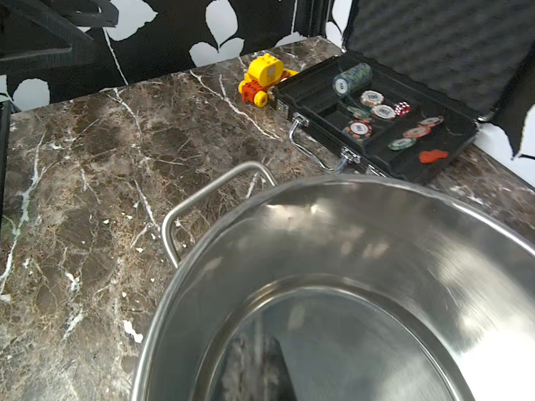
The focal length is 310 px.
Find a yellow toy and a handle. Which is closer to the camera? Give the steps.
Yellow toy: pixel (267, 72), depth ≈ 55.7 cm
Handle: pixel (300, 121), depth ≈ 50.5 cm
Comparison: 50.5 < 55.7
Closer: handle
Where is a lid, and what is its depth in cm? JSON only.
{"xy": [460, 1], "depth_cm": 45.1}
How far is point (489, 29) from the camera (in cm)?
43.6
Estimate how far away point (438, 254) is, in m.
0.249
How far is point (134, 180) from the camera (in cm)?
46.6
